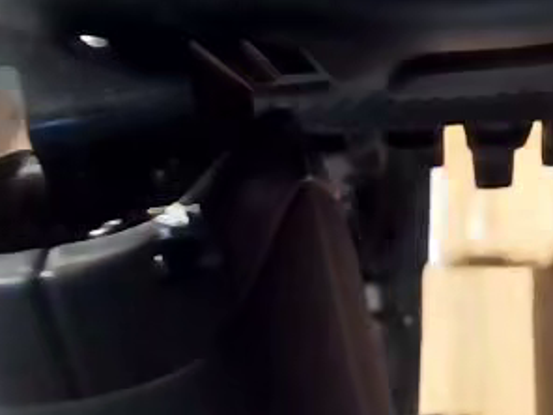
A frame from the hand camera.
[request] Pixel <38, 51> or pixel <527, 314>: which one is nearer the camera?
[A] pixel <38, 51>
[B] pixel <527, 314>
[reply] [A] pixel <38, 51>
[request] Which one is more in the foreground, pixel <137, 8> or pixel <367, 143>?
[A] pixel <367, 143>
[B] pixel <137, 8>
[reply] [B] pixel <137, 8>
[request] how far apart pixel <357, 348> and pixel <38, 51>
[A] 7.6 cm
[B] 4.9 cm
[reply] [B] 4.9 cm
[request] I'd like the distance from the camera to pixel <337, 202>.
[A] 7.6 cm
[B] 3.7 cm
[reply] [A] 7.6 cm
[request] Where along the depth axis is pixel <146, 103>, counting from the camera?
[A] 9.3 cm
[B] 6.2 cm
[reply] [B] 6.2 cm
